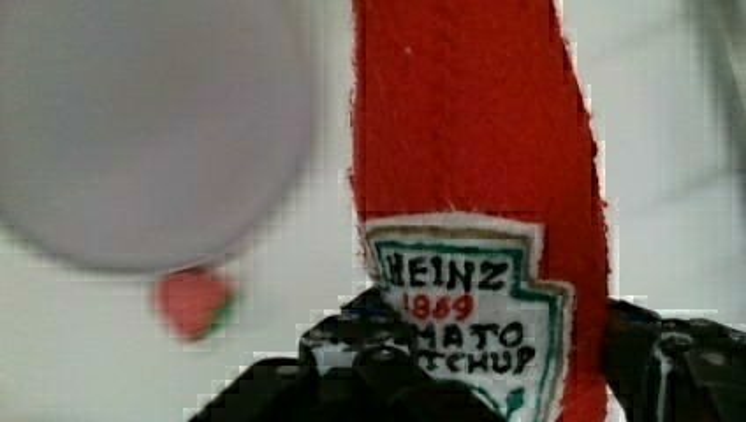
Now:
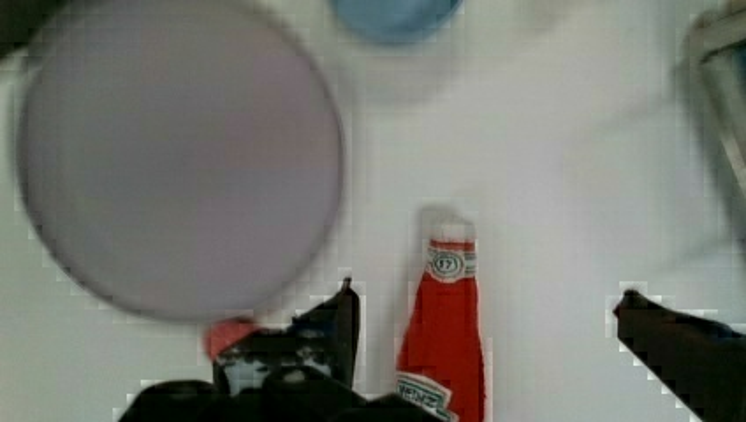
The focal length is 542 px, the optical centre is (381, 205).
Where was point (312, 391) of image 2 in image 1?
on the gripper
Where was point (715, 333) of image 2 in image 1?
on the gripper
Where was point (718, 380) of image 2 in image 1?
on the gripper
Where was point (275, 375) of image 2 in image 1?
on the gripper
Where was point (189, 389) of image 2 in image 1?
on the gripper
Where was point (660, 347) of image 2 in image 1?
on the gripper
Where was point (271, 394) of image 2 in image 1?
on the gripper
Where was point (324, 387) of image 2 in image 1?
on the gripper
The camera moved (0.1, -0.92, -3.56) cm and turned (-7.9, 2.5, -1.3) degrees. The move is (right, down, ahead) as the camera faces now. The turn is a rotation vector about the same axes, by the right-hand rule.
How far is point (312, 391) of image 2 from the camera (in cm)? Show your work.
Same point in image 1: it moves with the camera, so can't triangulate
Depth ≈ 9.7 cm
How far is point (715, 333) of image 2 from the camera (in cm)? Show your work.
Same point in image 1: it moves with the camera, so can't triangulate
Depth ≈ 12.8 cm
